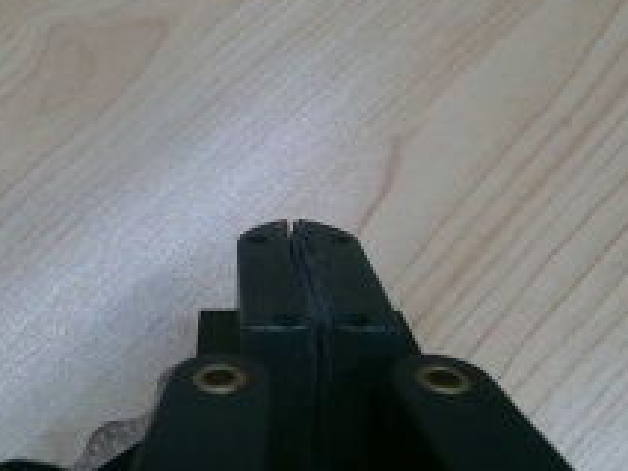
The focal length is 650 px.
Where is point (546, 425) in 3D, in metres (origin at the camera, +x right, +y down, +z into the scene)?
(0.046, 0.038, 0.135)

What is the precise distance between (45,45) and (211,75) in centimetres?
4.1

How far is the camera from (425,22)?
0.563 feet

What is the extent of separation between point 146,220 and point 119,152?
0.02m

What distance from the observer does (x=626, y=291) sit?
0.15m

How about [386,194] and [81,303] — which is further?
[386,194]

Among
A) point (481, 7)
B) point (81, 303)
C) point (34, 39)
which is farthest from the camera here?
point (481, 7)

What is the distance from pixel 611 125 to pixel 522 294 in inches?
2.11

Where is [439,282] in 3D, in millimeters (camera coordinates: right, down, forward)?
(26, 10, 143)

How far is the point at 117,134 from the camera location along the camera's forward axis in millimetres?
143

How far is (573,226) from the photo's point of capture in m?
0.15

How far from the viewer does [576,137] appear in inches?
6.49

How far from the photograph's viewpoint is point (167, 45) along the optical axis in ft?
0.51

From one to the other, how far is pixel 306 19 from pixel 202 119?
41 millimetres

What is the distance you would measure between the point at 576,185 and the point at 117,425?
116 millimetres

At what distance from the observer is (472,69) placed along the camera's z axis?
16.8 cm

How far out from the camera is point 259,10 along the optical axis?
0.16m

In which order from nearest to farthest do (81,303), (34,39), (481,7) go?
1. (81,303)
2. (34,39)
3. (481,7)

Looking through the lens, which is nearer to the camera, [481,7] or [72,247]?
[72,247]

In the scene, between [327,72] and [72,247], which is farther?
[327,72]

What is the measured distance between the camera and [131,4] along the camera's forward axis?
0.16 metres

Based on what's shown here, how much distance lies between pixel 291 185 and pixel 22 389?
0.234 feet

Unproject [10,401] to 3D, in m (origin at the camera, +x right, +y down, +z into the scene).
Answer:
(-0.058, 0.032, 0.116)
